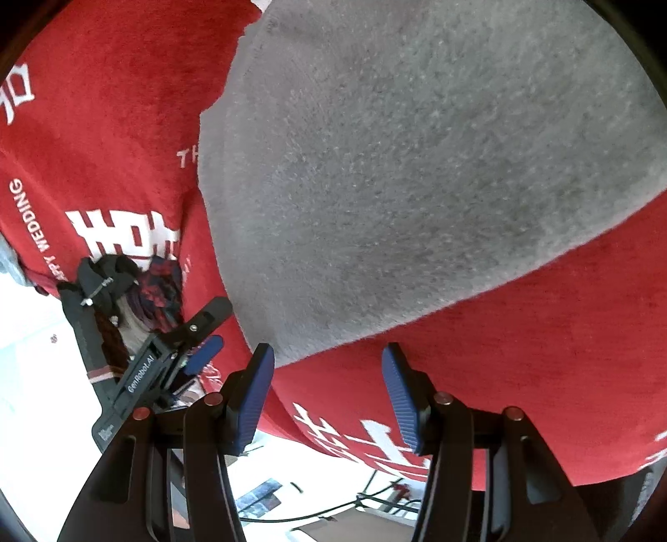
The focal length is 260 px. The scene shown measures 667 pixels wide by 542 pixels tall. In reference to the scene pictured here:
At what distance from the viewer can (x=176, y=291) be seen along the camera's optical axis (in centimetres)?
55.7

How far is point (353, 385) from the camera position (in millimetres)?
164

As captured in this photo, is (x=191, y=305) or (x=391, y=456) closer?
(x=391, y=456)

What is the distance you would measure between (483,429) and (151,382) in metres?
0.182

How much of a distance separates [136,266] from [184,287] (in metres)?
0.161

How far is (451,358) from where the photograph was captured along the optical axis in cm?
9.4

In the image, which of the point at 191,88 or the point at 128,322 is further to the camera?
the point at 128,322

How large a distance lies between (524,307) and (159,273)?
686 millimetres

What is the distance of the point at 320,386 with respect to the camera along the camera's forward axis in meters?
0.199

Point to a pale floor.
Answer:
(38, 367)

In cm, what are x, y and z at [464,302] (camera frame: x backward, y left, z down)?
(-8.4, -5.0, 0.6)

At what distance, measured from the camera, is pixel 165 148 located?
0.257 meters

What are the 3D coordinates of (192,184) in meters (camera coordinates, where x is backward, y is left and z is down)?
(-0.358, 0.224, -0.167)

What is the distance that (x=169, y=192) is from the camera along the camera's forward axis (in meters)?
0.338

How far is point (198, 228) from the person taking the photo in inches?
15.63

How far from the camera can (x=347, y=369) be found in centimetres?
16.2

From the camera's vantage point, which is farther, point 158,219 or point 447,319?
point 158,219
